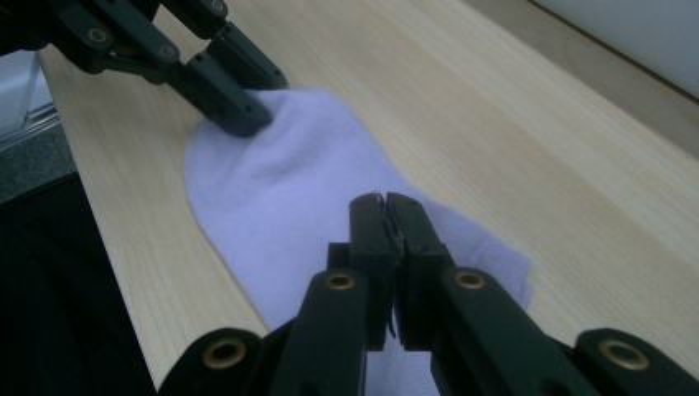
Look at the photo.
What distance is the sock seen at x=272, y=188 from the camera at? 6.4 inches
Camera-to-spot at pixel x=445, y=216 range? 5.9 inches
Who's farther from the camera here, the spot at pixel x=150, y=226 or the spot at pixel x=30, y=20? the spot at pixel x=150, y=226
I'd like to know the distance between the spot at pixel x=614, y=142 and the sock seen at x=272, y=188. 6.3 inches
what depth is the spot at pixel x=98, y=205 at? 6.4 inches
